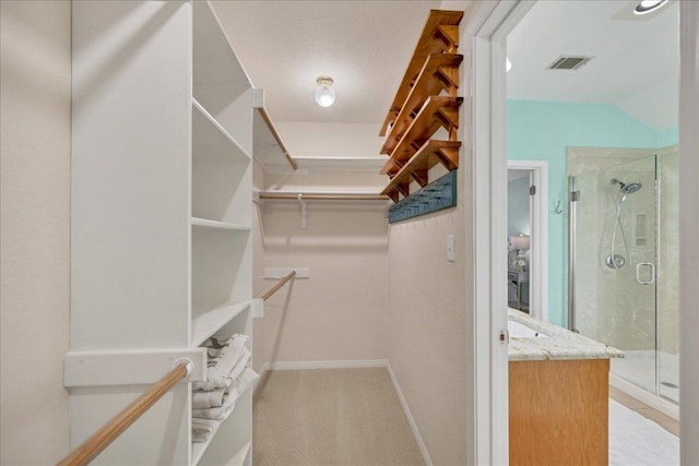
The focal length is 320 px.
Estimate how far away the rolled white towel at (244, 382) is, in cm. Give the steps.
Opposite edges: (253, 369), (238, 394)
True size ≈ 11.9 cm
Apparent size = sqrt((253 - 238)^2 + (394 - 369)^2) = 29 px
Distance from the camera = focal length * true size / apparent size = 320 * 11.9 / 29 = 131.3 cm
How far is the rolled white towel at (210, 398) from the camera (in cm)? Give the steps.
Opposite edges: (192, 401), (224, 397)
True size ≈ 10.7 cm
Apparent size = sqrt((224 - 192)^2 + (401 - 397)^2) = 32 px
Distance from the camera = focal length * true size / apparent size = 320 * 10.7 / 32 = 107.0 cm
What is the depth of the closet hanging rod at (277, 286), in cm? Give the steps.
Opposite edges: (261, 299), (295, 271)
True size ≈ 27.5 cm
Apparent size = sqrt((295 - 261)^2 + (299 - 271)^2) = 44 px
Distance from the camera = focal length * true size / apparent size = 320 * 27.5 / 44 = 200.0 cm
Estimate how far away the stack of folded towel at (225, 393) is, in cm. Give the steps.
Opposite edges: (241, 333), (200, 443)
True size ≈ 40.9 cm
Apparent size = sqrt((241 - 200)^2 + (443 - 333)^2) = 117 px
Distance from the camera = focal length * true size / apparent size = 320 * 40.9 / 117 = 111.9 cm
